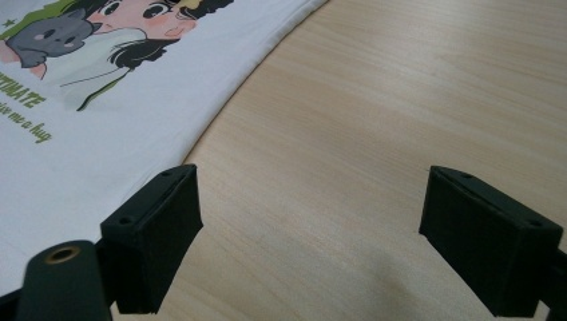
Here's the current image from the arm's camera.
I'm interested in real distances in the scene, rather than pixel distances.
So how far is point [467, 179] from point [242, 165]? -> 0.106 meters
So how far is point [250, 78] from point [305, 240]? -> 0.117 meters
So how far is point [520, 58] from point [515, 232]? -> 0.186 meters
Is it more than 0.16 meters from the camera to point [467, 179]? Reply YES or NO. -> NO
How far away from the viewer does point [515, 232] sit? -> 0.063 meters
